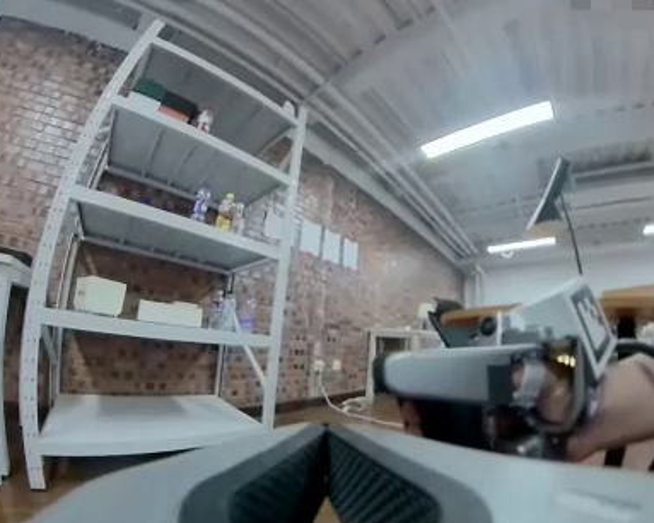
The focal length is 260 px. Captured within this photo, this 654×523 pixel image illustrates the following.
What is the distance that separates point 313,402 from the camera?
1.93m

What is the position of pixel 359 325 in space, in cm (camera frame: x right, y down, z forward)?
(33.0, 63.6, 250.8)

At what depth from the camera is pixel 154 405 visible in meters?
0.98

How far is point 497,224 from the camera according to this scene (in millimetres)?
4022

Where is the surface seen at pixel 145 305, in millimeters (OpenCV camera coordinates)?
(-692, 151, 843)

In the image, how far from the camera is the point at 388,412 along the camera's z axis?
1905mm

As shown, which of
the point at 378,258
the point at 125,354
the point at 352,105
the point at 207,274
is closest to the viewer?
the point at 125,354

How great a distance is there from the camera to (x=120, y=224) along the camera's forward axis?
38.00 inches

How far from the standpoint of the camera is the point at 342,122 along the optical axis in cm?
223.1

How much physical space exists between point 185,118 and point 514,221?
471.8 cm

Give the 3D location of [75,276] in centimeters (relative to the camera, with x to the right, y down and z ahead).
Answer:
(-128.3, 3.1, 99.0)

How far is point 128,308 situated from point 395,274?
2756mm

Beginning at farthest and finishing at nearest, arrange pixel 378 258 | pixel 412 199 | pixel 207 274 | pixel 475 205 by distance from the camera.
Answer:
pixel 475 205 → pixel 412 199 → pixel 378 258 → pixel 207 274

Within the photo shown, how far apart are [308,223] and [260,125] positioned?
92.8cm

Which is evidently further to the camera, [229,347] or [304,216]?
[304,216]

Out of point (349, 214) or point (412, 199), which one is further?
point (412, 199)

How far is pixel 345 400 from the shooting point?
2182 millimetres

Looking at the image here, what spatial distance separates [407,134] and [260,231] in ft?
6.72

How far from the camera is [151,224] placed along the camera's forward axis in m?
0.96

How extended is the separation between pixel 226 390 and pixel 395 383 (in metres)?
1.67

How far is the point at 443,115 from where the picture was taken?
2.46 meters

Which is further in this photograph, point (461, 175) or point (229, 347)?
point (461, 175)

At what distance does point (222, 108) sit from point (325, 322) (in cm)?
174.7
